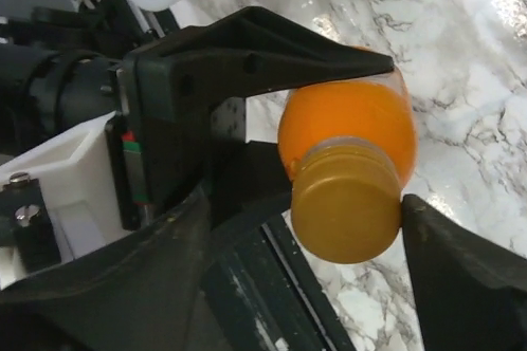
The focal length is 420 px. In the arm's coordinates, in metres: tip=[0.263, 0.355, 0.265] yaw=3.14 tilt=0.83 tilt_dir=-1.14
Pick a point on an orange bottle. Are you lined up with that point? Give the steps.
Orange bottle: pixel (347, 141)
Spot straight below the gripper: (304, 202)
Offset right in the picture ≈ 0.011 m
Offset up in the picture ≈ 0.021 m
Picture right, in the arm's axes = (cos(yaw), sin(yaw)) = (cos(3.14), sin(3.14)) = (-1.000, 0.002)
Picture up, in the arm's axes = (-sin(yaw), cos(yaw)) = (-0.002, -1.000)
Move = offset right × picture right + offset up × picture up = 0.011 × (-1.000, 0.002) + 0.021 × (-0.002, -1.000) = (-0.011, -0.021) m
Goal = tip + move = (0.263, 0.355) + (-0.011, -0.021) = (0.252, 0.334) m
Length of the move = √((-0.011)² + (-0.021)²) = 0.024 m
Lined up (within 0.02 m)? 0.024 ≥ 0.02, so no
